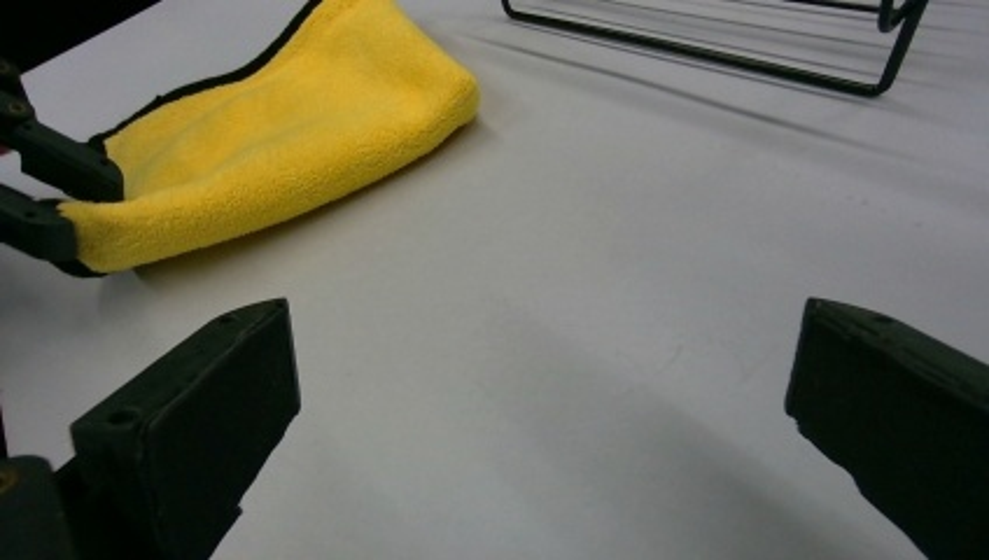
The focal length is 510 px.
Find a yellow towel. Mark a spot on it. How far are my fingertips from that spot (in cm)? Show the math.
Where the fingertips would meet: at (533, 318), depth ≈ 11.2 cm
Yellow towel: at (269, 138), depth ≈ 23.7 cm
Ahead = object depth - fingertip depth = 23.7 - 11.2 = 12.5 cm
Right of the fingertips ≈ -11.4 cm
Down from the fingertips ≈ -7.5 cm
Straight-line distance = √(ahead² + right² + down²) = √(12.5² + (-11.4)² + (-7.5)²) = 18.5 cm
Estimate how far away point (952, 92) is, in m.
0.18
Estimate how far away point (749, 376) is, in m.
0.14
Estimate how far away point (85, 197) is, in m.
0.20
